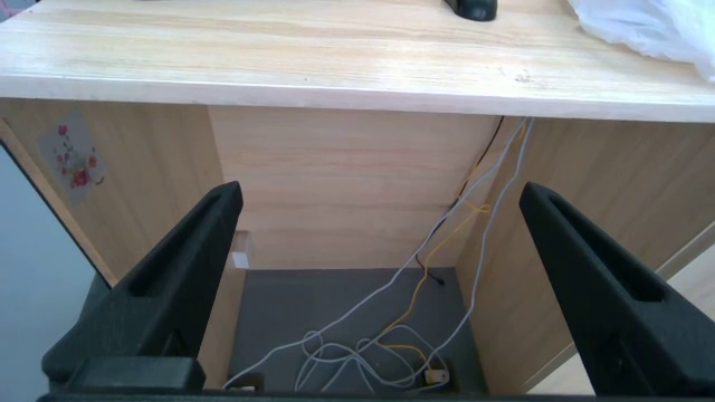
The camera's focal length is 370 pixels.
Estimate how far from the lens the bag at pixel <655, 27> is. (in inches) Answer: 14.7 inches
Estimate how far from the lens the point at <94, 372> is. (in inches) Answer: 2.5 inches
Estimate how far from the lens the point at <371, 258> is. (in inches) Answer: 50.3 inches
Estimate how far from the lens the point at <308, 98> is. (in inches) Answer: 10.4 inches
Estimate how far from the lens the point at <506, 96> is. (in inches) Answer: 11.1 inches
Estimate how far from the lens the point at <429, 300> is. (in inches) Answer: 48.7 inches
